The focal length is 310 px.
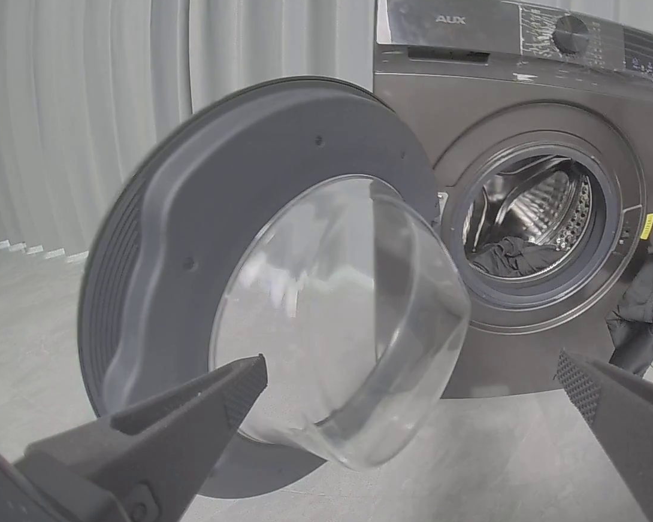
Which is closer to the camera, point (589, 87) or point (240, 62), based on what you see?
point (589, 87)

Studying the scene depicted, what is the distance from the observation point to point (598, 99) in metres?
0.317

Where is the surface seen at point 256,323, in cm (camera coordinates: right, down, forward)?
(-5.1, 4.5, 23.0)

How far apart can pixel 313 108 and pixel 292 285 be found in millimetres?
133

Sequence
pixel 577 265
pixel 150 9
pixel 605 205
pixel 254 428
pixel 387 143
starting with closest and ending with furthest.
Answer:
1. pixel 254 428
2. pixel 387 143
3. pixel 605 205
4. pixel 577 265
5. pixel 150 9

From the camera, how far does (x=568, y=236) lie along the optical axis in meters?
0.554

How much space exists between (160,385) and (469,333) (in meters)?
0.560

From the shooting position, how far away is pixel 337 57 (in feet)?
2.765

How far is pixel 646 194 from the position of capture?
0.369m

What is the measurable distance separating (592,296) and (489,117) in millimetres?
449

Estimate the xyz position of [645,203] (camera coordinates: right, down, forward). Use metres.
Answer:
(0.587, -0.082, 0.378)

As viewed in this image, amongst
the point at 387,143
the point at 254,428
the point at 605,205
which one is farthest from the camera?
the point at 605,205

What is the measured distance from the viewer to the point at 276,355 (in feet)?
0.763

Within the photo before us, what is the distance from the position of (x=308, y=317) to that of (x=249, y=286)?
4.8cm

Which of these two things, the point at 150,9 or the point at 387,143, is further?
the point at 150,9

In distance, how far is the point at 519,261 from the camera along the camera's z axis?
62.0 centimetres

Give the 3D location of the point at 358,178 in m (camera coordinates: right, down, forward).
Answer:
(0.028, -0.076, 0.283)

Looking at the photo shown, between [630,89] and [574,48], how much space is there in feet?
0.460

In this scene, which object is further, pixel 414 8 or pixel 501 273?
pixel 501 273

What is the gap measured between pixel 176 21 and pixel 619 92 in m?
1.230

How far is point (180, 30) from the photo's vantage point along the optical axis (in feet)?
2.735

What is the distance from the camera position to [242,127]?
190 mm

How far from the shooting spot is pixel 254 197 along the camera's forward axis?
215 millimetres
